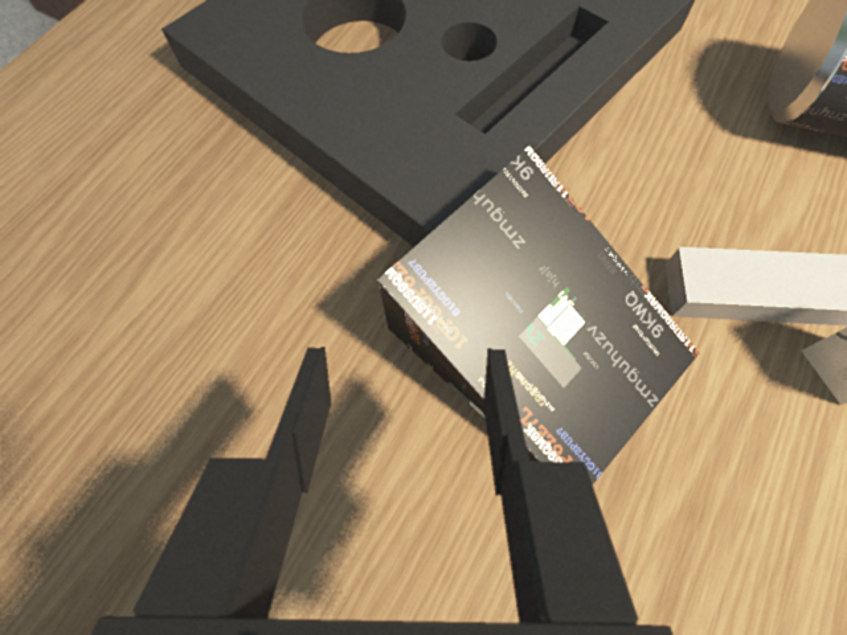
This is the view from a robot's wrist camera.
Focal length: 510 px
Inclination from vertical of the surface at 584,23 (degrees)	0
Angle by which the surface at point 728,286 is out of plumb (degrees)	90
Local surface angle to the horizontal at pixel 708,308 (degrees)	88
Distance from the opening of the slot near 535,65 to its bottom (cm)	1.7
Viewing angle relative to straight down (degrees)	24
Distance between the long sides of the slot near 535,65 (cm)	1.8
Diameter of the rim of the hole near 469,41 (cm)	2.8
